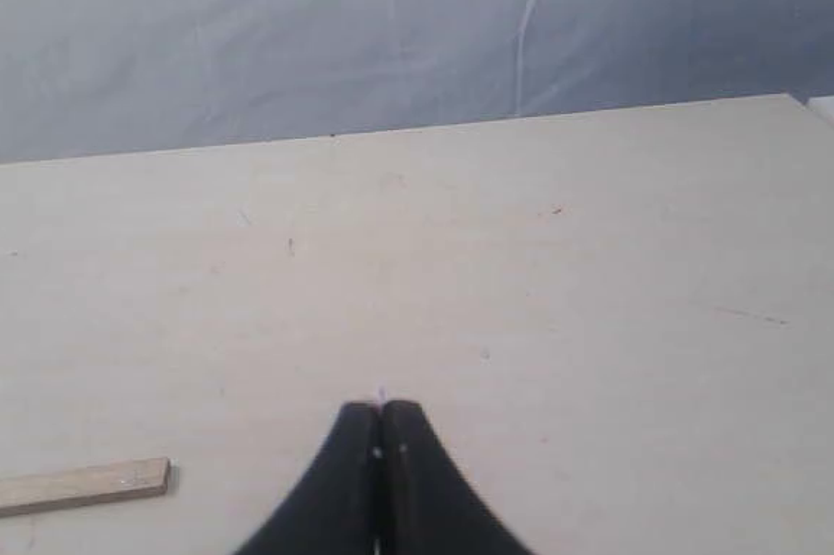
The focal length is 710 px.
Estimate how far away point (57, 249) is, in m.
0.556
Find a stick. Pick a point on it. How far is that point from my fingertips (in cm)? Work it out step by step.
Where the fingertips would meet: pixel (382, 455), depth: about 12.0 cm
Stick: pixel (49, 487), depth: about 35.3 cm
Ahead = object depth - fingertip depth = 35.3 - 12.0 = 23.3 cm
Right of the fingertips: about -16.4 cm
Down from the fingertips: about 7.7 cm
Distance = sqrt(ahead^2 + right^2 + down^2) = sqrt(23.3^2 + (-16.4)^2 + 7.7^2) = 29.5 cm
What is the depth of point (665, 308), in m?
0.437
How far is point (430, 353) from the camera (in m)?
0.419
